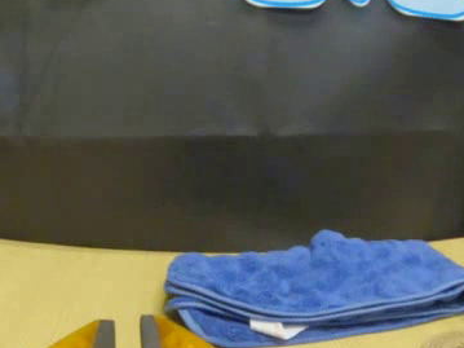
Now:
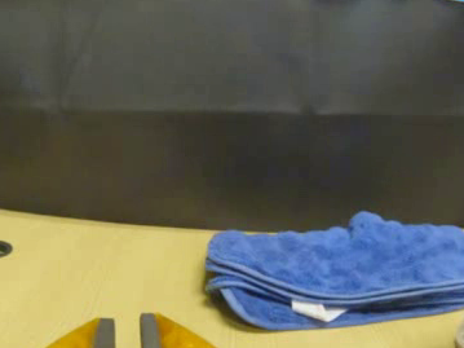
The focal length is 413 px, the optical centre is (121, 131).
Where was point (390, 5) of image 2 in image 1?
[348, 24]
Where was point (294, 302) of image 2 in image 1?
[252, 320]
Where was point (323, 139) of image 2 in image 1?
[282, 159]
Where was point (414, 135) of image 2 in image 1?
[375, 151]
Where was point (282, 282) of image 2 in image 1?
[240, 302]
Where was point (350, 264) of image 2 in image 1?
[310, 282]
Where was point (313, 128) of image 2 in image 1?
[272, 149]
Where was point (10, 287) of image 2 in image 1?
out of view
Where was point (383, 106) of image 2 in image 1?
[342, 125]
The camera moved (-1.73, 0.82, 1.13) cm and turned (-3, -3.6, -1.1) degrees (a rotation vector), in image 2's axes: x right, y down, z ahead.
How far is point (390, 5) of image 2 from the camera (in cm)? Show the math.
Same point in image 1: (348, 24)
Lens distortion: too large to triangulate
Depth by eye ≈ 43.9 cm
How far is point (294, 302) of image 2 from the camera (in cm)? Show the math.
Same point in image 1: (252, 320)
Lens distortion: too large to triangulate
Depth by eye ≈ 31.5 cm
